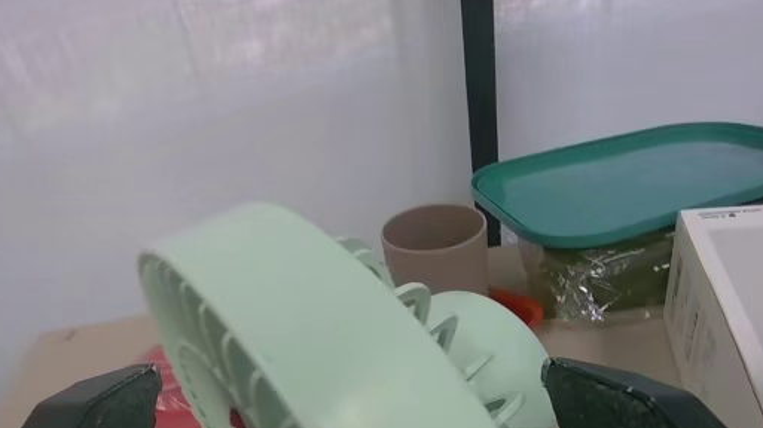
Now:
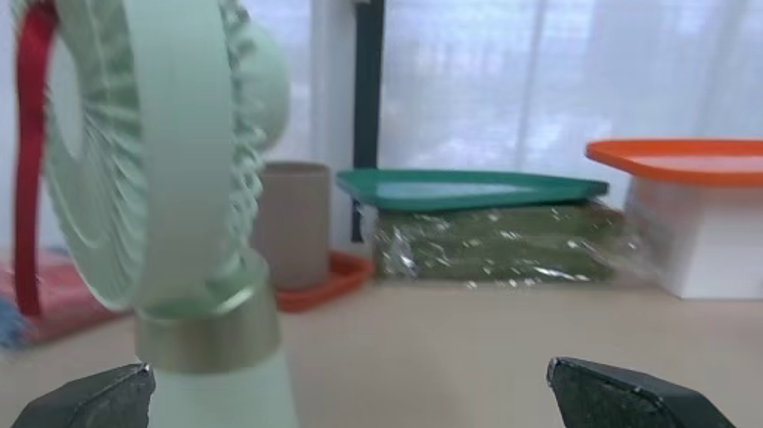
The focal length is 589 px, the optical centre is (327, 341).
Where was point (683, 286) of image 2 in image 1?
out of view
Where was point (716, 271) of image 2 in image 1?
out of view
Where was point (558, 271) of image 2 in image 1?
out of view
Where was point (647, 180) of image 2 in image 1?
out of view
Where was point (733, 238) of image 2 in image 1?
out of view
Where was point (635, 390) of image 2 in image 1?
on the gripper
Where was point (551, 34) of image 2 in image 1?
out of view
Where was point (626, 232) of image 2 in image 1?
out of view
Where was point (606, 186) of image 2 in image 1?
out of view
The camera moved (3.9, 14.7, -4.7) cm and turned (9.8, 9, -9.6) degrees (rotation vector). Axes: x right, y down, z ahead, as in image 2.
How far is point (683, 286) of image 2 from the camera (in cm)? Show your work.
Match in image 1: out of view, so can't triangulate
Estimated depth ~ 47.8 cm
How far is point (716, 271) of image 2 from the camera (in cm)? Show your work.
Match in image 1: out of view, so can't triangulate
Estimated depth ~ 47.1 cm
